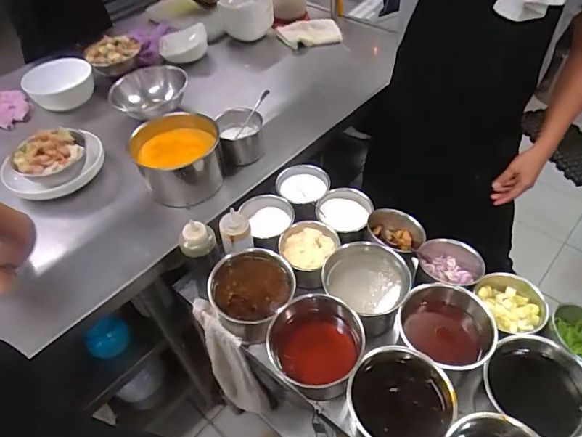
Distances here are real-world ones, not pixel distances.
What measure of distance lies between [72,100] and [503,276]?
3.840ft

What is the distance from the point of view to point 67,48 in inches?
50.45

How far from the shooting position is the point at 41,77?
121.5 cm

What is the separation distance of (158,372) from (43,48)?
1.015 m

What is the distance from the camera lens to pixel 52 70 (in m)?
1.216

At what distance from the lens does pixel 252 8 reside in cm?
135.9

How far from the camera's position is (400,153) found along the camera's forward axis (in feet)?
5.339

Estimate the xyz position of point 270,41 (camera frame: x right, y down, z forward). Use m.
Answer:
(-0.068, -0.582, 1.420)

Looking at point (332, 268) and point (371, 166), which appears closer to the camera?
point (332, 268)

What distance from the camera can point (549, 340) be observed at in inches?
26.72

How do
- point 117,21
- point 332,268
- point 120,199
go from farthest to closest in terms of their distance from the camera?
point 117,21 > point 120,199 > point 332,268

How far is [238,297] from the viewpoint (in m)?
0.787

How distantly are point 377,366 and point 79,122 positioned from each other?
1012mm

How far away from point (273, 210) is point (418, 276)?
33.8cm

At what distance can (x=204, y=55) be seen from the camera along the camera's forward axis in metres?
1.411

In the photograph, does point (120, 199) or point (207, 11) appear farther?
point (207, 11)

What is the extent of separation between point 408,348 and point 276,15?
124.5cm

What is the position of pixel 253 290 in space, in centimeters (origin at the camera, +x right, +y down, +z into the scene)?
(-7.1, 13.7, 81.6)

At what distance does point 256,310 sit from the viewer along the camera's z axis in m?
0.768

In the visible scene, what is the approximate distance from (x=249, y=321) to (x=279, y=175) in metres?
0.348

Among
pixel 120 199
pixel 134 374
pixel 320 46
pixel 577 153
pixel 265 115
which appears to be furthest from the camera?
pixel 577 153

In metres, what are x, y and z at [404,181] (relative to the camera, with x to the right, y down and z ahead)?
(0.437, -0.144, 1.660)

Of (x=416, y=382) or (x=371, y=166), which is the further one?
(x=371, y=166)
